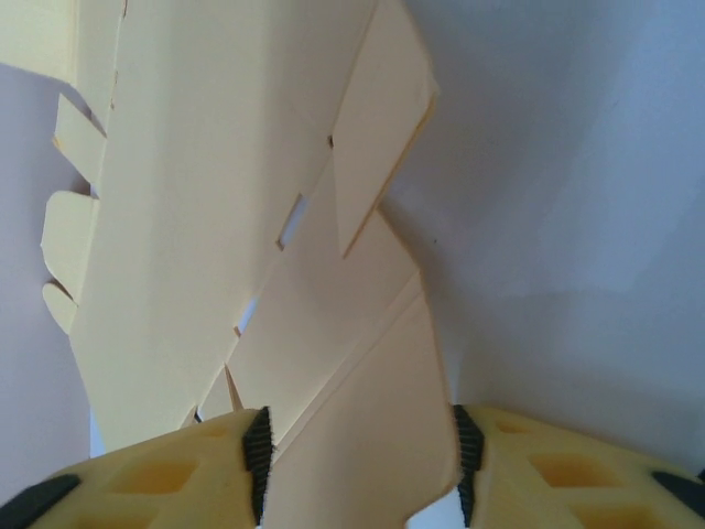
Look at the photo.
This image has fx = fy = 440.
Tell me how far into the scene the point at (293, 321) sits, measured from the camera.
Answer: Roughly 13.6cm
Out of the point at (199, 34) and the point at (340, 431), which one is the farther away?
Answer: The point at (199, 34)
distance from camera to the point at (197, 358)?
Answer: Roughly 19.1cm
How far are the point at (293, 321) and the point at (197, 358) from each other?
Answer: Roughly 7.8cm
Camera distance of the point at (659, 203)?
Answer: Roughly 6.7cm
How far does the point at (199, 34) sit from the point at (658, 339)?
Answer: Roughly 16.5cm
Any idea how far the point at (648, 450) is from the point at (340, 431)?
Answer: Roughly 6.9cm
